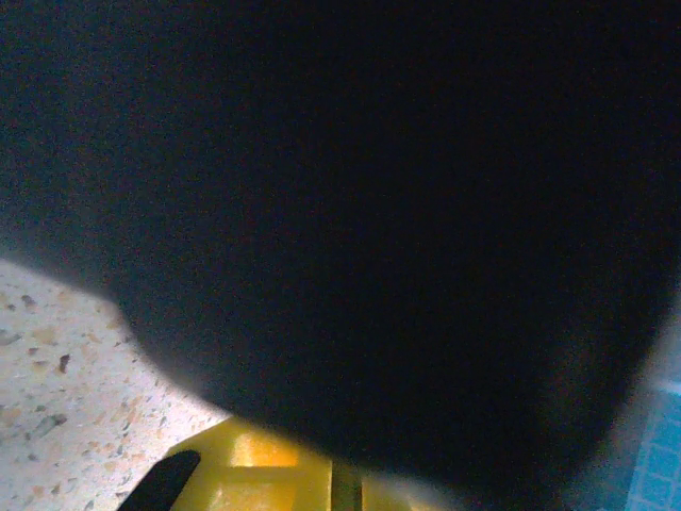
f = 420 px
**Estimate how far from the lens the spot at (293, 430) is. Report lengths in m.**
The spot at (293, 430) sits about 0.070 m away.

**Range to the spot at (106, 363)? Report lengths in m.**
About 0.087 m from the camera.

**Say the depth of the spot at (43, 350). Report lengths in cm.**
7.4 cm.

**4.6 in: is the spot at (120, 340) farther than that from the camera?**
no

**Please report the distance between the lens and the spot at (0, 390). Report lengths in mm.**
Around 69 mm.

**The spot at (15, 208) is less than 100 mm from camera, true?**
yes

